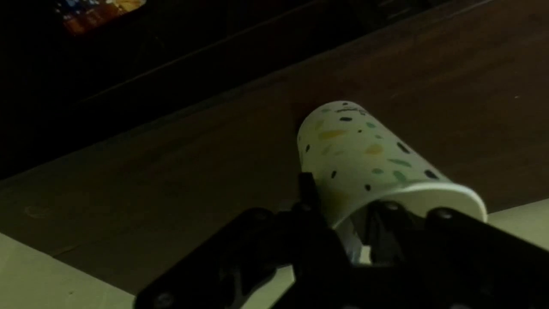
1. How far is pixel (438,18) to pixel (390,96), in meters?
About 0.058 m
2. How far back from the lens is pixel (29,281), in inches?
About 26.1 in
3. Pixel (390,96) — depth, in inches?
About 9.1 in
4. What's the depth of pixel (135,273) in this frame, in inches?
About 16.1 in
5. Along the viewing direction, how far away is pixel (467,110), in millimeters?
About 248 mm
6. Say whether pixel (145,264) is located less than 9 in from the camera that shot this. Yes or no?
No
